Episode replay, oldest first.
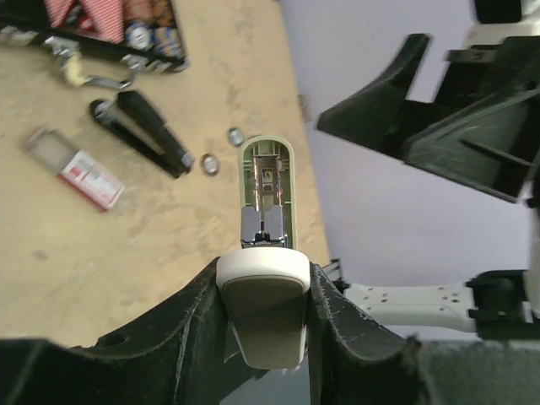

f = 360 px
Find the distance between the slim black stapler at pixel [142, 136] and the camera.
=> 503 millimetres
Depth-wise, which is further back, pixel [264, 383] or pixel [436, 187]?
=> pixel [436, 187]
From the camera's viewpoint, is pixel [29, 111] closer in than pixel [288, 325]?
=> no
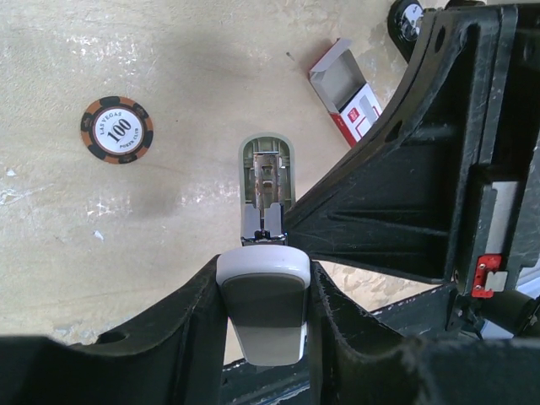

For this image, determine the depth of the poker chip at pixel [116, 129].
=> 217 millimetres
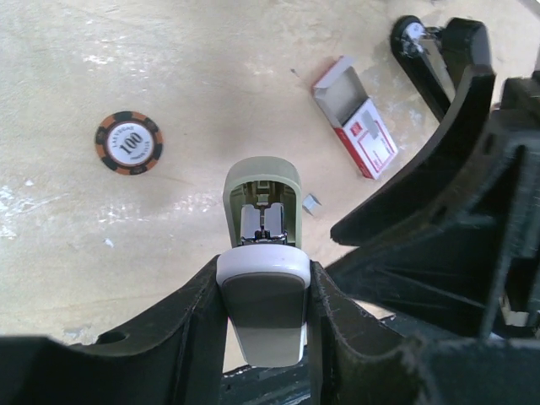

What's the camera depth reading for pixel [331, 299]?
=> 98 millimetres
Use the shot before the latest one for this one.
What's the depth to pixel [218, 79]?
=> 241 millimetres
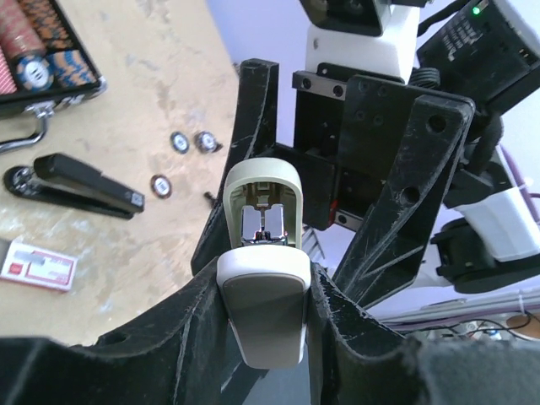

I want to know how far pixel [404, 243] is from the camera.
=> 183 millimetres
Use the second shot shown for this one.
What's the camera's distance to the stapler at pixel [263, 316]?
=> 131 millimetres
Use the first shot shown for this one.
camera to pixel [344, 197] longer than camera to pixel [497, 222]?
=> yes
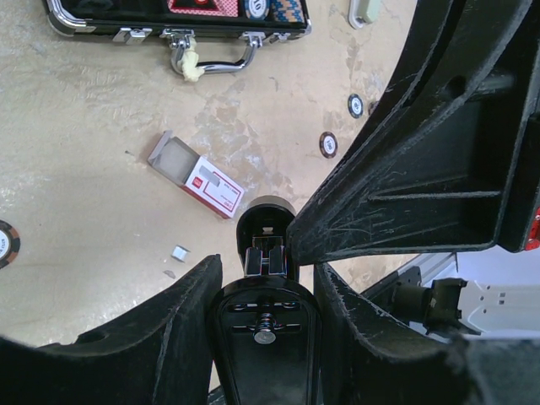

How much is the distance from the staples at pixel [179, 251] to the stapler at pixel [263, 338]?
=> 278 millimetres
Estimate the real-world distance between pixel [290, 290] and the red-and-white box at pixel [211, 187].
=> 289 millimetres
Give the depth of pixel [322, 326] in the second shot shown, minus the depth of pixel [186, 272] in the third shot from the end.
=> -194 millimetres
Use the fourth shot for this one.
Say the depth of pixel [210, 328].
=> 79 millimetres
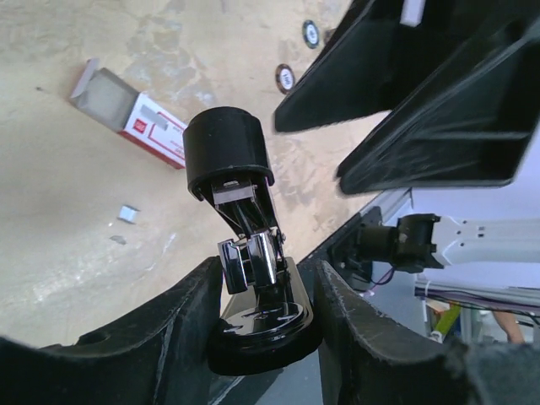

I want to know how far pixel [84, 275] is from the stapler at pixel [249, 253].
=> 217 millimetres
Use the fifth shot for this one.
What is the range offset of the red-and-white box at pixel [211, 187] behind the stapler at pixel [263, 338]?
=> 274 millimetres
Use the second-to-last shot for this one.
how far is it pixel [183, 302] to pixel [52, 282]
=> 259 millimetres
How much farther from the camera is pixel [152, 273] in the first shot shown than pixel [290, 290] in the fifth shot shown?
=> 382 millimetres
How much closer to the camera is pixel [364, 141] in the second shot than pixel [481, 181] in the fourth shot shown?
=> 118 millimetres
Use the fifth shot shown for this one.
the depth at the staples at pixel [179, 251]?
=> 374 millimetres
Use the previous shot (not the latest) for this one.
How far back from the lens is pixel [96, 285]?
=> 322 millimetres
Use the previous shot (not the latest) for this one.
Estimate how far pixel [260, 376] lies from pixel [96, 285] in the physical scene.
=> 250 millimetres
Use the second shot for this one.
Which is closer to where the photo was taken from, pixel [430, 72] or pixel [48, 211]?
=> pixel [430, 72]
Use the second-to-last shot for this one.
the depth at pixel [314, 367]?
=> 116 millimetres
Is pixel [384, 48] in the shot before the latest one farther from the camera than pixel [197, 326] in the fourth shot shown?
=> yes
